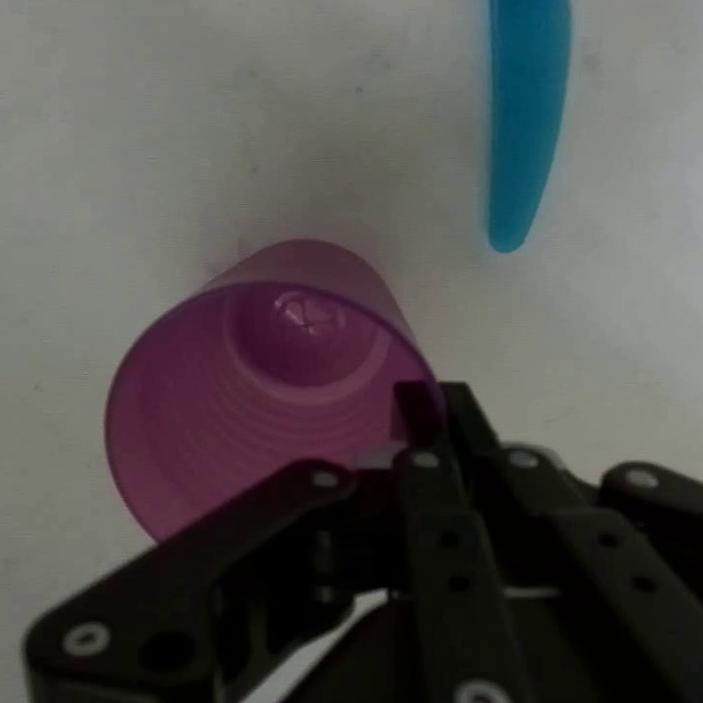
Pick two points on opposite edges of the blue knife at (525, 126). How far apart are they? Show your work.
True span ~ 2.1 cm
Endpoints: (485, 126), (560, 126)
Span in the image = 560 - 485 = 75 px
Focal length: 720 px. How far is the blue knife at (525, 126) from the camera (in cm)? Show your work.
Distance from the camera = focal length * true span / span in the image = 720 * 2.1 / 75 = 20.2 cm
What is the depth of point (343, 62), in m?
0.200
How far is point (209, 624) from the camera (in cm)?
9.2
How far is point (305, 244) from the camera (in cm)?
21.9
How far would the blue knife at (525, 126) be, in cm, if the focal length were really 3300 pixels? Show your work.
Distance from the camera = focal length * true span / span in the image = 3300 * 2.1 / 75 = 92.4 cm
